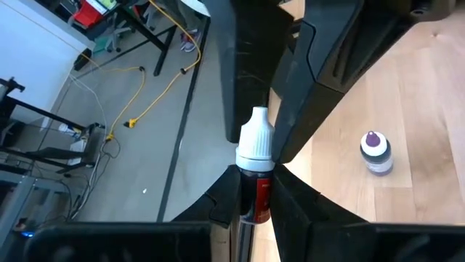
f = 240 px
length of the white cap at x=254, y=161: 2.9 centimeters.
measured depth of the white cap at x=254, y=161: 10.2 centimeters.
true width of the white cap at x=254, y=161: 1.4 centimeters.
